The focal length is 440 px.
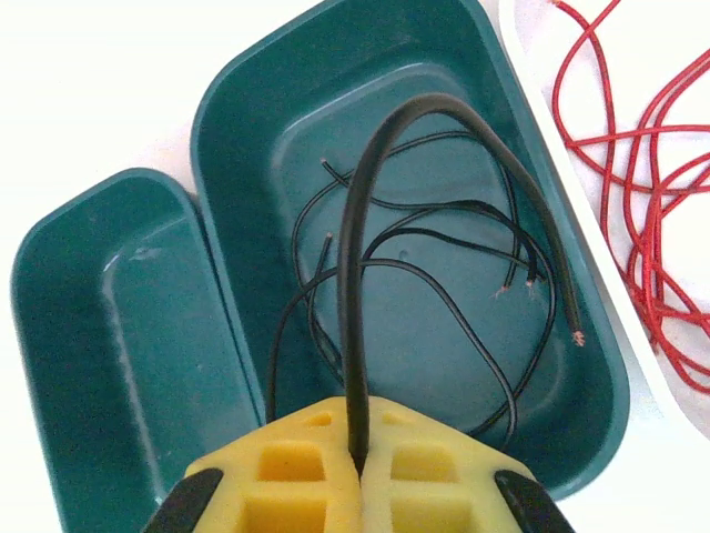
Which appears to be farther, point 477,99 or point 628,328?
point 477,99

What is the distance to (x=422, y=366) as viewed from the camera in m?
0.253

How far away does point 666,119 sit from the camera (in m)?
0.211

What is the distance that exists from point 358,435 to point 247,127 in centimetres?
22.8

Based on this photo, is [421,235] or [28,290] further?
[28,290]

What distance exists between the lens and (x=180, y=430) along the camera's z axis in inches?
12.40

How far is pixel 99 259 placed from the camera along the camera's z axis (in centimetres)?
32.8

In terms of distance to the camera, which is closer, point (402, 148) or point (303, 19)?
point (303, 19)

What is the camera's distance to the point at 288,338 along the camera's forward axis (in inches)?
10.02

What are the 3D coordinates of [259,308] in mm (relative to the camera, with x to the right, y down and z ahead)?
(-52, 23, 241)

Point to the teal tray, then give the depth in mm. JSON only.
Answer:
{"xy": [227, 146], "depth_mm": 252}

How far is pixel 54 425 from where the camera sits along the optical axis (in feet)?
0.927

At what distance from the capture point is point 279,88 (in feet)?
0.822

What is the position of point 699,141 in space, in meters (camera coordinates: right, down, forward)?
(0.165, -0.059, 0.206)

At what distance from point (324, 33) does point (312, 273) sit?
0.448ft

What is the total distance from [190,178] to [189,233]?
0.138ft

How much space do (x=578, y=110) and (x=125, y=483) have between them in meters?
0.373

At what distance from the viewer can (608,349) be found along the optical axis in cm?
16.4
